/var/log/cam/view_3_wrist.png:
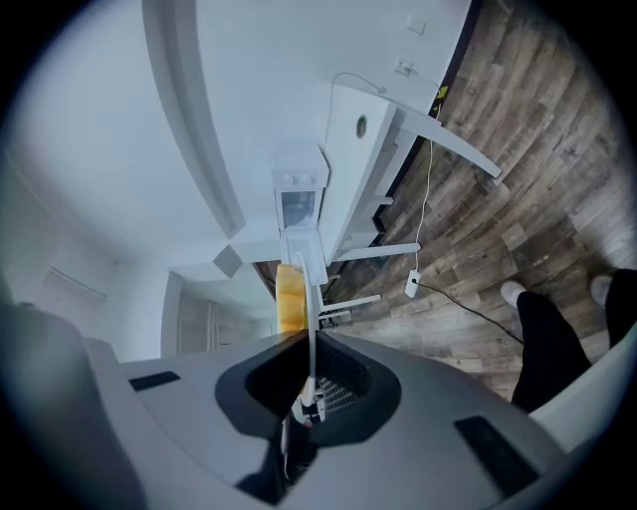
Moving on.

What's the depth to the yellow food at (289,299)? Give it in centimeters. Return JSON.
{"value_cm": 11}
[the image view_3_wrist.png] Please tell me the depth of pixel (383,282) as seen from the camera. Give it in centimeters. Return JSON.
{"value_cm": 155}
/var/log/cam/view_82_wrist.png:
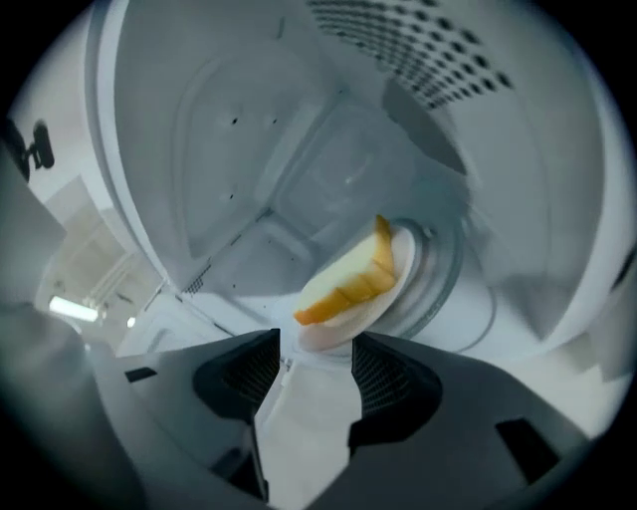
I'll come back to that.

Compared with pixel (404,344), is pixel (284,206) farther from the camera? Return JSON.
{"value": true}
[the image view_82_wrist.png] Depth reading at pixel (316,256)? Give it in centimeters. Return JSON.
{"value_cm": 36}
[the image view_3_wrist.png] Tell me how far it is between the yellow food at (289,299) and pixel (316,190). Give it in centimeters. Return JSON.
{"value_cm": 69}
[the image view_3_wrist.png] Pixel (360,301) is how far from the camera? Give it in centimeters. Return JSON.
{"value_cm": 157}
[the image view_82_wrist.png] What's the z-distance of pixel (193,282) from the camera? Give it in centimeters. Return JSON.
{"value_cm": 18}
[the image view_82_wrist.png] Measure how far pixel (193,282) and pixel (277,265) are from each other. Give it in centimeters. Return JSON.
{"value_cm": 16}
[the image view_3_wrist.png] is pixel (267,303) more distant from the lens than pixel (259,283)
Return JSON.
{"value": true}
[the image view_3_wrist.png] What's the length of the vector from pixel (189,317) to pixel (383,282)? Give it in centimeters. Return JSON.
{"value_cm": 344}
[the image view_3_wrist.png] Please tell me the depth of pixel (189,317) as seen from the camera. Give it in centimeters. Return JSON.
{"value_cm": 228}
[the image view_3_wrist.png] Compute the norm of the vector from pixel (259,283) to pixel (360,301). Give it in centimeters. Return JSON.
{"value_cm": 152}
